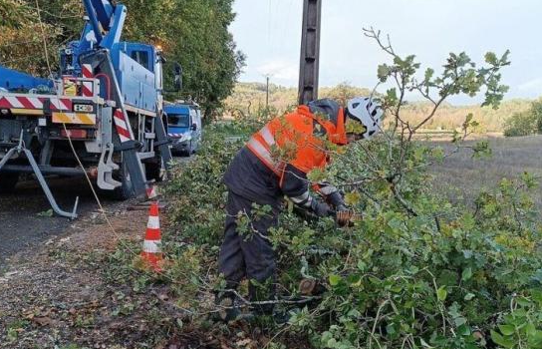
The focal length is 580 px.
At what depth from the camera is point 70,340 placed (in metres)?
3.64

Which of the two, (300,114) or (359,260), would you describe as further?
(300,114)

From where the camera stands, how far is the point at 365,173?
3.28 meters

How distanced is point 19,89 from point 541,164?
1590 centimetres

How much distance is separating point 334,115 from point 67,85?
4.95 meters

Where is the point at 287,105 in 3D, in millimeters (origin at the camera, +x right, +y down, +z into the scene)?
(187, -793, 6733)

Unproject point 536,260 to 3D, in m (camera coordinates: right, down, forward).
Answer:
(1.29, 0.42, 2.87)

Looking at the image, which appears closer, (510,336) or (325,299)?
(510,336)

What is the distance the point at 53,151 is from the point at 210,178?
210 centimetres

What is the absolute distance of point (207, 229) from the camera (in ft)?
18.8

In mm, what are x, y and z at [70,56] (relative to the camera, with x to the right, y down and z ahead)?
(-3297, -1938, 9568)

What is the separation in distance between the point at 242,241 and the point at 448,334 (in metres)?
1.63

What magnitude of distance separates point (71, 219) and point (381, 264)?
5.16 metres

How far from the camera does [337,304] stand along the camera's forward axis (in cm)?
303

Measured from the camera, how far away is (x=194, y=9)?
2357 centimetres

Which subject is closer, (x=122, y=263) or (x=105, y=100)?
(x=122, y=263)

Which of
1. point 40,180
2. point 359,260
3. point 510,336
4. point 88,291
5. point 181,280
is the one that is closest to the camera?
point 510,336

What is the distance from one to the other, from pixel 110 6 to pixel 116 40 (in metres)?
0.68

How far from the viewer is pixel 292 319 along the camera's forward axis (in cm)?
291

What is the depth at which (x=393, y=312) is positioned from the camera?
272 centimetres

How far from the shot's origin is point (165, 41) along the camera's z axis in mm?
20517

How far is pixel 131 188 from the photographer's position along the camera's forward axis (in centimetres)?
867

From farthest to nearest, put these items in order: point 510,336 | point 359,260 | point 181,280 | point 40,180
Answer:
point 40,180 > point 181,280 > point 359,260 > point 510,336
